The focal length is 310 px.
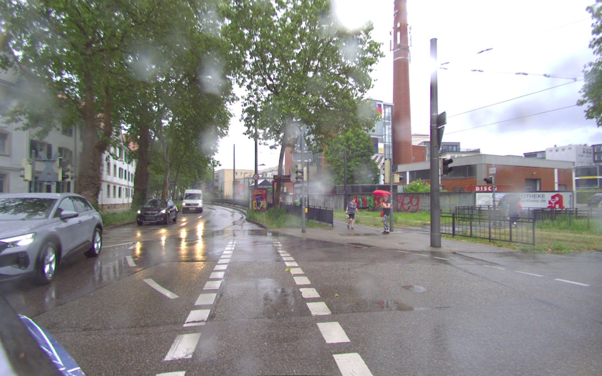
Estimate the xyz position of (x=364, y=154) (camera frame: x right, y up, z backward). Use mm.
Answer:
(10647, 4858, -48706)

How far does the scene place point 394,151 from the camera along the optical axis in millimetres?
57717

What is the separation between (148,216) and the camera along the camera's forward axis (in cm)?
1845

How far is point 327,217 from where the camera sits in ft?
56.6

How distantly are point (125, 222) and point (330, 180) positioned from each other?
34.9 meters

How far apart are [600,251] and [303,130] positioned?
11.1m

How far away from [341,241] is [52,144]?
29.7m

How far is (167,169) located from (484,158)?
2977 cm

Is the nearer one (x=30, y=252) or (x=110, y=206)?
(x=30, y=252)

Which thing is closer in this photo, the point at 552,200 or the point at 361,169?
the point at 552,200

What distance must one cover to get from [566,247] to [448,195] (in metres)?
15.0

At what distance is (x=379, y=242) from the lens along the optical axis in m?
10.8

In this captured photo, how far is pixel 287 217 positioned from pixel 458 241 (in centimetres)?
964

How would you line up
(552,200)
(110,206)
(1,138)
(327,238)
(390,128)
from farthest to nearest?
1. (390,128)
2. (110,206)
3. (1,138)
4. (552,200)
5. (327,238)

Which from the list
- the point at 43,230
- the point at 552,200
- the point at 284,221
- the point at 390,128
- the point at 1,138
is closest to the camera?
the point at 43,230

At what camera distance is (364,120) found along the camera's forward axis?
1748cm

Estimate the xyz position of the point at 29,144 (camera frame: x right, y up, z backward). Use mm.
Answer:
(-21607, 3322, -25311)

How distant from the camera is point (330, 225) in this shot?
56.9ft

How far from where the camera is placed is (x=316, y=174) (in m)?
19.9

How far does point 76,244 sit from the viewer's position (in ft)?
22.0

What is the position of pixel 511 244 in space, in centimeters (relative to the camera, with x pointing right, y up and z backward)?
(726, -189, -1056)

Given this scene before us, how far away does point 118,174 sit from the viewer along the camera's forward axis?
155ft
